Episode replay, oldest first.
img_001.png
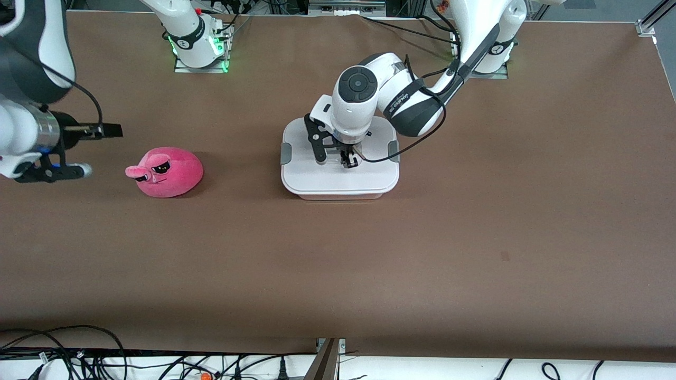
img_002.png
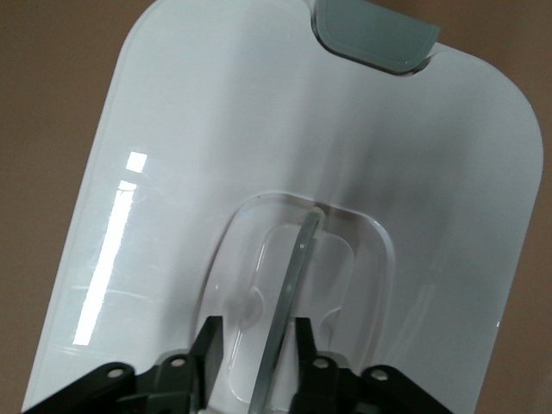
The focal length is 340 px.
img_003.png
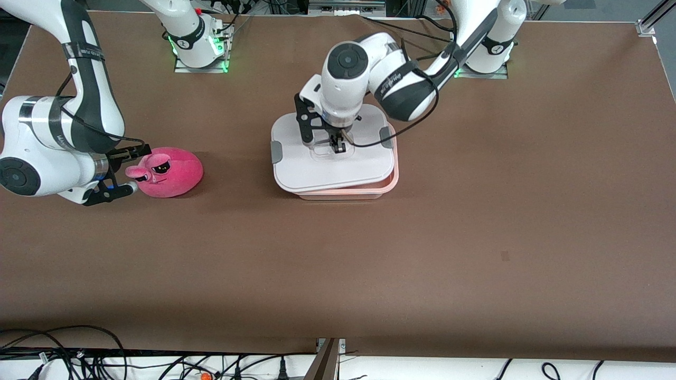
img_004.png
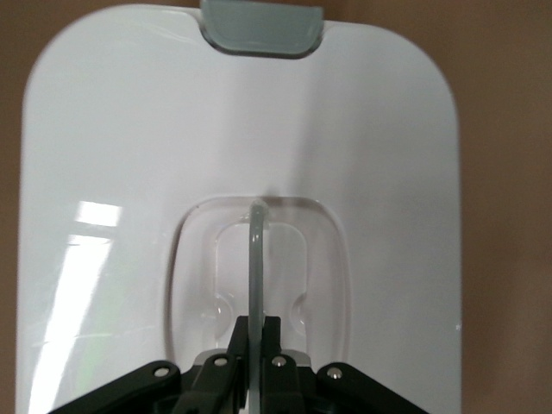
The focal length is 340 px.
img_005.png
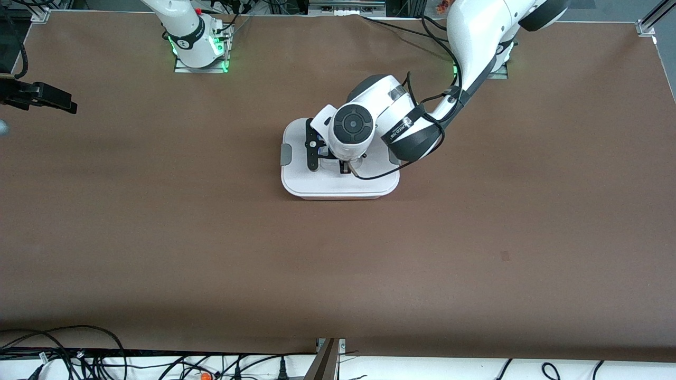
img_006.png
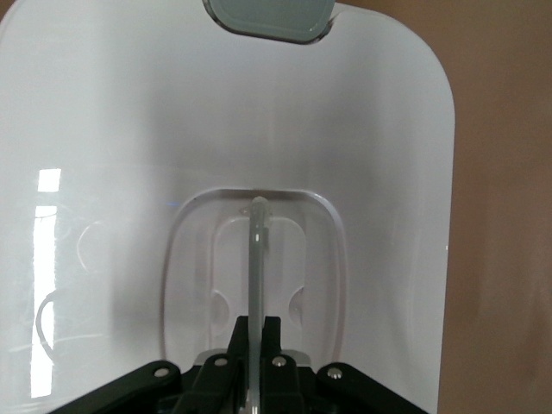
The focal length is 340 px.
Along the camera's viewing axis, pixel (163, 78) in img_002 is 199 mm out.
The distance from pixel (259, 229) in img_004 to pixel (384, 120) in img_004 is 133 mm.
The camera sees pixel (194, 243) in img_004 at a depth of 226 mm.
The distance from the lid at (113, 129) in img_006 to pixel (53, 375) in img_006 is 127 mm.
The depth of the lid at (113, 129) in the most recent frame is 179 mm.
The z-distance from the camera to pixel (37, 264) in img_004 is 199 mm.
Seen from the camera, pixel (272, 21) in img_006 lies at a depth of 196 mm.
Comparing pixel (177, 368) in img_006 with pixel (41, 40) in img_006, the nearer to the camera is pixel (177, 368) in img_006.
